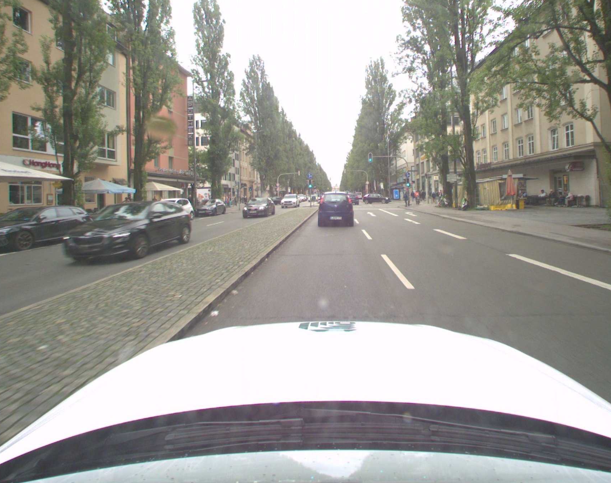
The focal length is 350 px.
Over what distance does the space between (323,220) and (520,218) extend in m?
10.1

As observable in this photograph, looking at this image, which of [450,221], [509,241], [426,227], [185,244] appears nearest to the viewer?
[509,241]

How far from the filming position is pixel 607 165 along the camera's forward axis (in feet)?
39.4

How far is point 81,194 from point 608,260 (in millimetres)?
25134

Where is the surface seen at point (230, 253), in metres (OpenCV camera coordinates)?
(-1.75, 0.23, 8.41)

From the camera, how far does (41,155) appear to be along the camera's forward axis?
25480mm

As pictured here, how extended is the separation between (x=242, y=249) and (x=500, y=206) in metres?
22.5

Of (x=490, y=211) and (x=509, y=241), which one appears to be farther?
(x=490, y=211)

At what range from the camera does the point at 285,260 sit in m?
8.01

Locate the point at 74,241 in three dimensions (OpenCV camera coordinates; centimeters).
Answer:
(-920, -9, 1449)

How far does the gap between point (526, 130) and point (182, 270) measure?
33.4 m

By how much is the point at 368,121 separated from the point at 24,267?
239 feet

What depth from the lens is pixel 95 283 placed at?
6.05 m

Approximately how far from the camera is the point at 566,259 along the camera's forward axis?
7493 millimetres

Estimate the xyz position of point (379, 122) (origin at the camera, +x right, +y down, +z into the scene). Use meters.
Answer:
(15.54, -24.62, 69.40)

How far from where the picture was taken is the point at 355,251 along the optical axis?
9.10m

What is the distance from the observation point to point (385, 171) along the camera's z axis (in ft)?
231

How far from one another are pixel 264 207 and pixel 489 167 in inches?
968

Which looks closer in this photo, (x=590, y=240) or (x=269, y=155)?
(x=590, y=240)

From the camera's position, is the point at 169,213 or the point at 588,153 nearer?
the point at 169,213

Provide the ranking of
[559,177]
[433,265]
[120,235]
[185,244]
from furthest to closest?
[559,177] > [185,244] > [120,235] > [433,265]

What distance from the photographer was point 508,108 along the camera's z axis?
32.1 meters

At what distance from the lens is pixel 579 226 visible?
13097 millimetres
